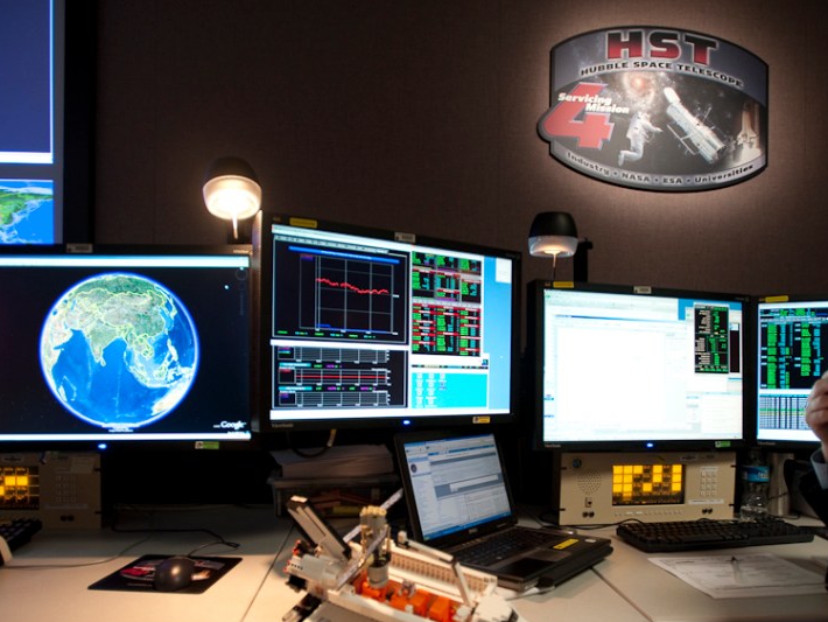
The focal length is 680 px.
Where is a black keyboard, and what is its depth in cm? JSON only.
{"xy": [713, 533], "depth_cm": 136.9}
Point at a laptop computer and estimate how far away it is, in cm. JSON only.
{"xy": [483, 512], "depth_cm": 133.4}
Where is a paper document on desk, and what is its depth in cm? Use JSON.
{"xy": [743, 575], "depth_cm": 118.7}
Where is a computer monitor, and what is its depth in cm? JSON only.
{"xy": [102, 347], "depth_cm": 136.5}
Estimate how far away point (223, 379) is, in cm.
138.7
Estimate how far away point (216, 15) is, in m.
1.672
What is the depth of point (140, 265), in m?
1.359
